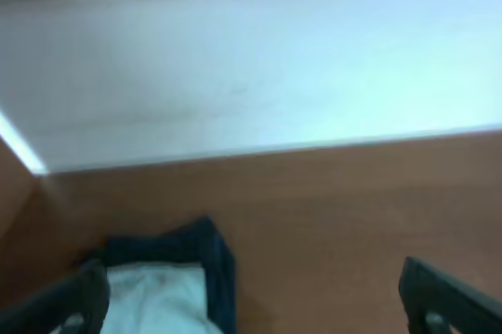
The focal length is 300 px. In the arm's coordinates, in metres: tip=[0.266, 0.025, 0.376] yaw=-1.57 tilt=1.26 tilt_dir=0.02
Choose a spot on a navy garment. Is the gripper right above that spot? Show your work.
Navy garment: at (191, 246)
Spot straight below the gripper: below the image
Offset right in the image ~ -0.138 m
Offset up in the image ~ 0.227 m
Image right, in the arm's axes = (cos(yaw), sin(yaw)) = (cos(-1.57), sin(-1.57)) = (0.001, -1.000)
Image up, in the arm's axes = (-sin(yaw), cos(yaw)) = (1.000, 0.001)
Move = offset right * image right + offset up * image up = -0.138 * (0.001, -1.000) + 0.227 * (1.000, 0.001) = (0.227, 0.138) m
New position = tip + move = (0.266, 0.025) + (0.227, 0.138) = (0.493, 0.163) m
Length of the move = sqrt(0.227**2 + 0.138**2) = 0.266 m
Lined up (within 0.02 m)? 0.266 >= 0.02, so no
